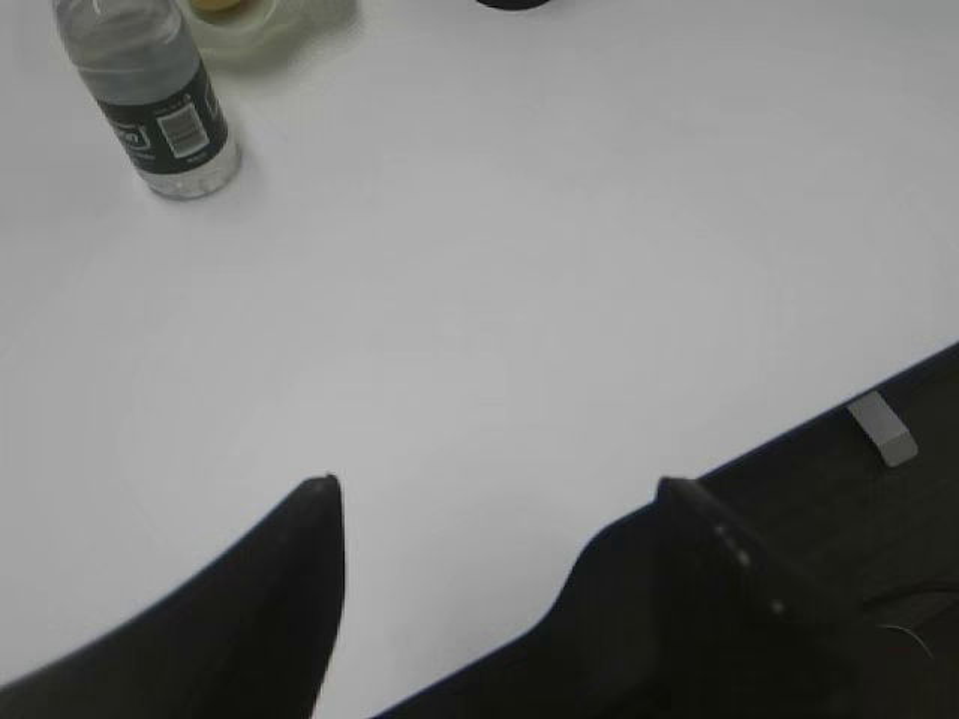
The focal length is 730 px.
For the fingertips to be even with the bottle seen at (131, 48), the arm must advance 279 millimeters.
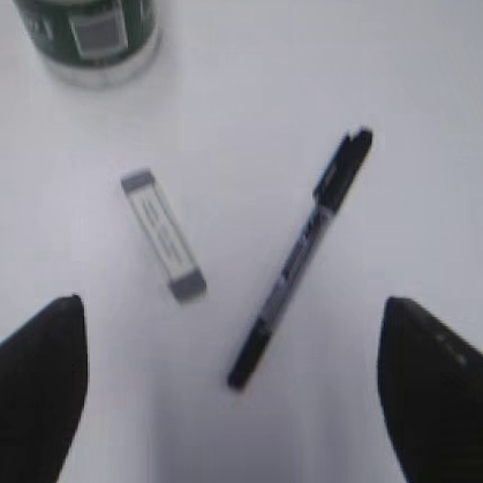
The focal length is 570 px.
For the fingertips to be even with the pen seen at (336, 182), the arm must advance 145 millimeters.
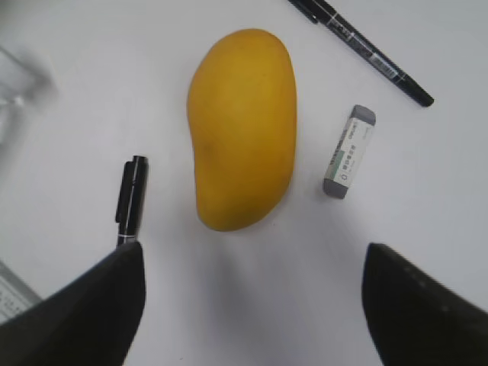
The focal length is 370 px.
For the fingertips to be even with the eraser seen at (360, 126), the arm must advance 138 millimeters.
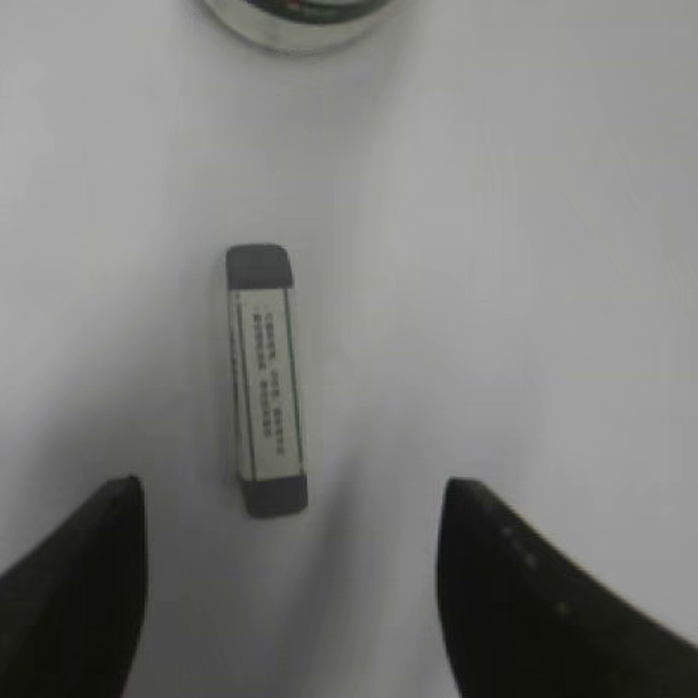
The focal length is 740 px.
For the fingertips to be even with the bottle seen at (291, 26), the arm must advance 83 millimeters.
